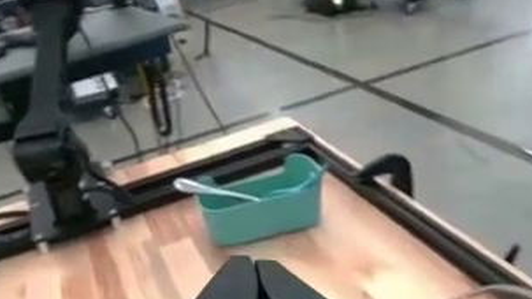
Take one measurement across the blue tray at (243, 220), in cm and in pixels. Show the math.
Actual size ≈ 14.4 cm
Edges: (203, 215), (321, 186)
Size in pixels = √((321 - 203)² + (215 - 186)²) = 122 px
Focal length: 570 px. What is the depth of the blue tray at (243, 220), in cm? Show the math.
Depth = focal length × actual size / size in pixels = 570 × 14.4 / 122 = 67.3 cm
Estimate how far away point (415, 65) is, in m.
3.62
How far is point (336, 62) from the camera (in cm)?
398.1
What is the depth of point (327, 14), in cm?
513.6
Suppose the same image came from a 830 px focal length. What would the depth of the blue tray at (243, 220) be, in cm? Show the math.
Depth = focal length × actual size / size in pixels = 830 × 14.4 / 122 = 98.0 cm
